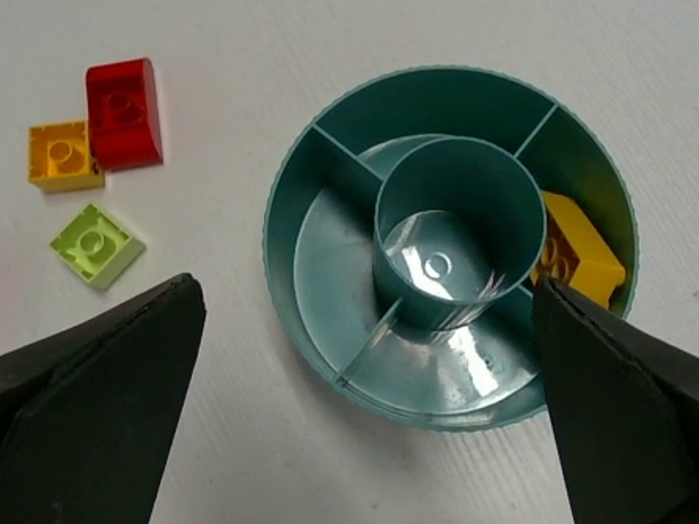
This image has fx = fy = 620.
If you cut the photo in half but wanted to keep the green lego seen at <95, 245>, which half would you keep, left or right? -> Left
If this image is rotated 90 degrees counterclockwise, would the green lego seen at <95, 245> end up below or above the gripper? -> Below
